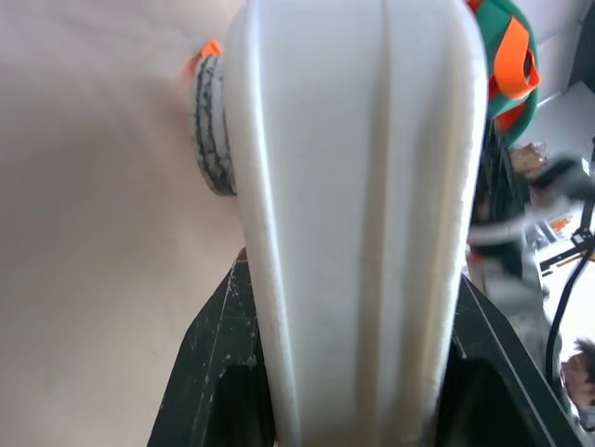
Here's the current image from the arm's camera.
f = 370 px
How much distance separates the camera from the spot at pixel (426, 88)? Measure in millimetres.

Roughly 56 mm.

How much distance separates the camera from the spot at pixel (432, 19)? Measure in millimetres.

Roughly 56 mm.

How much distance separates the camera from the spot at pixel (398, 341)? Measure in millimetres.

Roughly 57 mm.

